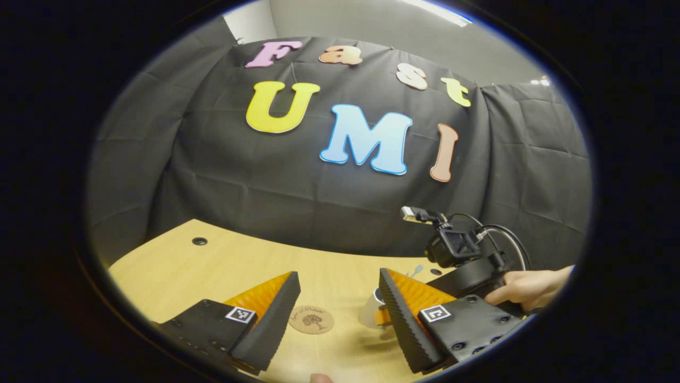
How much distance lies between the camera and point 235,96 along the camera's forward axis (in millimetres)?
667

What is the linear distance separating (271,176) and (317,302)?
0.637 meters

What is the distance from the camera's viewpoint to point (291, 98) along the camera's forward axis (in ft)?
2.369

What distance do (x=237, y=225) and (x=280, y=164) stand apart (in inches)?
16.52

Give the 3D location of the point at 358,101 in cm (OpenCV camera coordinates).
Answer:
(9.2, -57.6, 76.3)

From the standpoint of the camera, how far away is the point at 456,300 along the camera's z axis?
0.212ft

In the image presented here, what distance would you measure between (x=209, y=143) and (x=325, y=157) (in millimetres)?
668

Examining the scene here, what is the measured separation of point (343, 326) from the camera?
283 mm

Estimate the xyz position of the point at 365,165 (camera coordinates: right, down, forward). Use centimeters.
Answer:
(11.9, -18.1, 80.6)

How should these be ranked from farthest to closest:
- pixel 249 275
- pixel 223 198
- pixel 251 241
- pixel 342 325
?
pixel 223 198 > pixel 251 241 > pixel 249 275 > pixel 342 325

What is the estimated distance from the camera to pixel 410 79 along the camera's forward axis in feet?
2.420

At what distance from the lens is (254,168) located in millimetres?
737

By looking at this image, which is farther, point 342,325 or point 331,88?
point 331,88

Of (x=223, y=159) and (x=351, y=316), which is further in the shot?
(x=223, y=159)

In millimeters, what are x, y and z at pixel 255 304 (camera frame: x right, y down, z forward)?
(-55, 78, 79)

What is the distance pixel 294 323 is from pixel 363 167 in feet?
2.460

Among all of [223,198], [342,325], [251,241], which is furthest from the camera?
[223,198]

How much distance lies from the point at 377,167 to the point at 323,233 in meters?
0.450

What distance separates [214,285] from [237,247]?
0.831 ft

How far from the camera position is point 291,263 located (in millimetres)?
531

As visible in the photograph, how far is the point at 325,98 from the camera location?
74.4 centimetres

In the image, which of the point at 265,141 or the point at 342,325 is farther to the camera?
the point at 265,141

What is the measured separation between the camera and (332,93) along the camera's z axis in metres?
0.745
